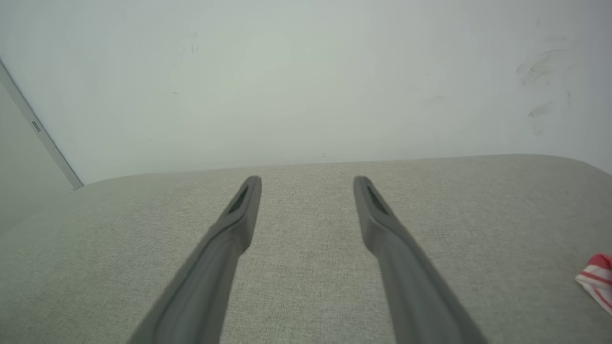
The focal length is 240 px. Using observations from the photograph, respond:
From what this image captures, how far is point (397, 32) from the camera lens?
0.468 metres

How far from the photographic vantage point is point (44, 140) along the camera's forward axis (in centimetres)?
79.8

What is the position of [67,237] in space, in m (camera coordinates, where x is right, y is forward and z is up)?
(-0.387, 0.364, -0.112)

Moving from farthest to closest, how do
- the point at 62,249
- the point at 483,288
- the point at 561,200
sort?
1. the point at 62,249
2. the point at 561,200
3. the point at 483,288

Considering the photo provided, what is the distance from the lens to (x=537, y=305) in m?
0.177

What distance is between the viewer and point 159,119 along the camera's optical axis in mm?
681

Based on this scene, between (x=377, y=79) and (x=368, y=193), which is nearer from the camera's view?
(x=368, y=193)

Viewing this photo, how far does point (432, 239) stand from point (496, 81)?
43.3 cm

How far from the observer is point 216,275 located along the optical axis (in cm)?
6.5

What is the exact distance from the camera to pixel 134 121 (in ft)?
2.313

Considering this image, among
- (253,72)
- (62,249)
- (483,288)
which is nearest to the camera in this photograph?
(483,288)

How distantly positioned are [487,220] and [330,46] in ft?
1.429

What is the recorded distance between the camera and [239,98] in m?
0.601

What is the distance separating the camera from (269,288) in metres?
0.229

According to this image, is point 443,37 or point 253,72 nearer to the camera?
point 443,37

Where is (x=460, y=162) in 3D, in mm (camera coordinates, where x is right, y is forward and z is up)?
(263, 389, 11)

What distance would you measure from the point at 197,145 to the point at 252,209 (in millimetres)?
685

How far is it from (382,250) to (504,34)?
22.92 inches

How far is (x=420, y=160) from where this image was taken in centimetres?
42.3

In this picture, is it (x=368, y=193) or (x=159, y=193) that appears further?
(x=159, y=193)

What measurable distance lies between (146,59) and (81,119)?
376mm

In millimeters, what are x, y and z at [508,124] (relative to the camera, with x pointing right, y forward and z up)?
(457, 509, 99)

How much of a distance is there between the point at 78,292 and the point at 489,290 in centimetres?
43.4
